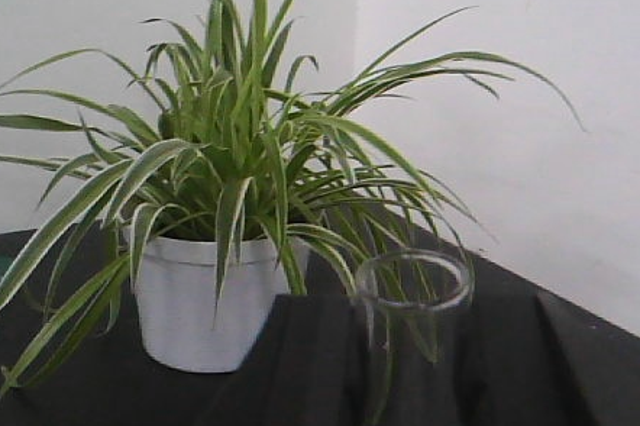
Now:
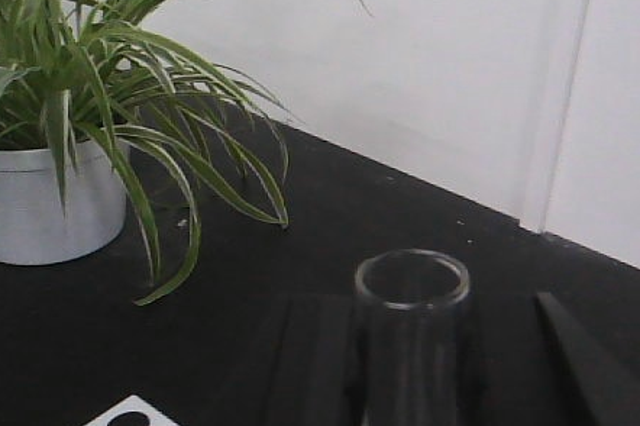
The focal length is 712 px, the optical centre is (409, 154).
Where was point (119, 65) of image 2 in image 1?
[312, 165]
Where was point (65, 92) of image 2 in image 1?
[248, 179]
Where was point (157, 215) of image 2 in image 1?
hidden
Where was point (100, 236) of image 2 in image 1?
hidden
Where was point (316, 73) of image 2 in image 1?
[516, 198]
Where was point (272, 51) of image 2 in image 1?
[471, 172]
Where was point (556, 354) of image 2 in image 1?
on the gripper
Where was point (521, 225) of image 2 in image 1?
out of view
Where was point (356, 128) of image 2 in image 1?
[557, 263]
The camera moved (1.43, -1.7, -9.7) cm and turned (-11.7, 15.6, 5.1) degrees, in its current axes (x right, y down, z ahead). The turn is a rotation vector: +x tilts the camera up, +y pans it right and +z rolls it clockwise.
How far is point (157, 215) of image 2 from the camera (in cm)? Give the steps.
Match in image 1: hidden, so can't triangulate
Estimated depth ≈ 78.3 cm
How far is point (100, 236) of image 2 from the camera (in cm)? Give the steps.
Match in image 1: hidden, so can't triangulate
Estimated depth ≈ 70.6 cm
